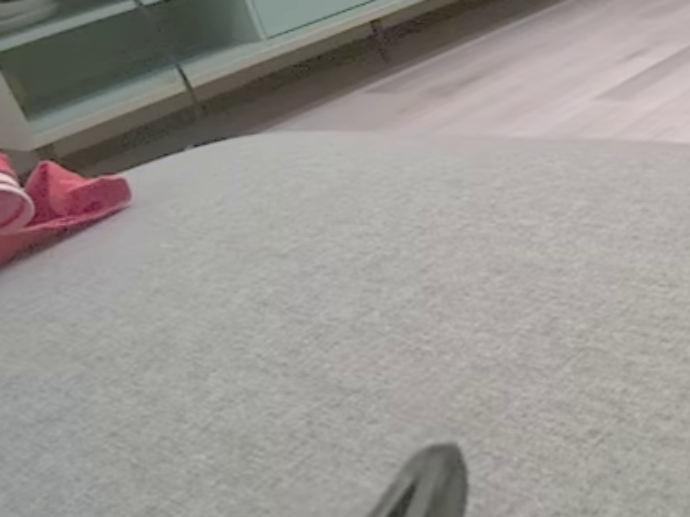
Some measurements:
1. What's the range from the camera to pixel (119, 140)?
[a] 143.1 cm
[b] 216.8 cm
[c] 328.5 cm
b
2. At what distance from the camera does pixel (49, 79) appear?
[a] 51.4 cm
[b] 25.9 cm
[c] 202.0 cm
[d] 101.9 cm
c
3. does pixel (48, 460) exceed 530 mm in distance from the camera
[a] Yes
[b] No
b
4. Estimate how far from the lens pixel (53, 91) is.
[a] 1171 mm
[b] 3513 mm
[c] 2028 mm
c
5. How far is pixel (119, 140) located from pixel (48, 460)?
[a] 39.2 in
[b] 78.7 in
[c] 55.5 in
b
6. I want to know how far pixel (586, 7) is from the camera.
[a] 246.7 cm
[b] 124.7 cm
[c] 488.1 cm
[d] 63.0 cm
a
